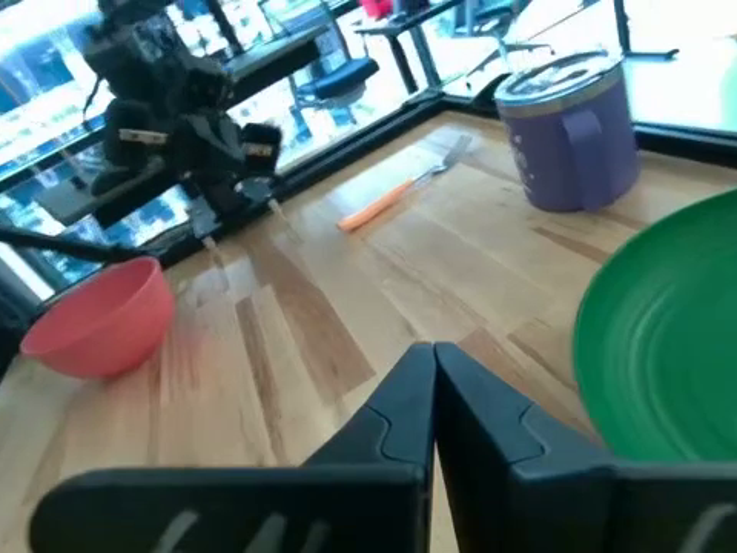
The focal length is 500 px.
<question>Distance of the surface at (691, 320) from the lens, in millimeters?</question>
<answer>285</answer>
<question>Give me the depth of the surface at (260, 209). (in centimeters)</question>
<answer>76.9</answer>
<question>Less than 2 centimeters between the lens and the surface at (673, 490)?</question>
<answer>no</answer>
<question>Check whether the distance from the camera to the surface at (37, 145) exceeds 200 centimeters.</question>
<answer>yes</answer>
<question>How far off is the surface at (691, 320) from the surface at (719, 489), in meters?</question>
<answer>0.300</answer>
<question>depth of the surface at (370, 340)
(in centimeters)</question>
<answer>40.9</answer>
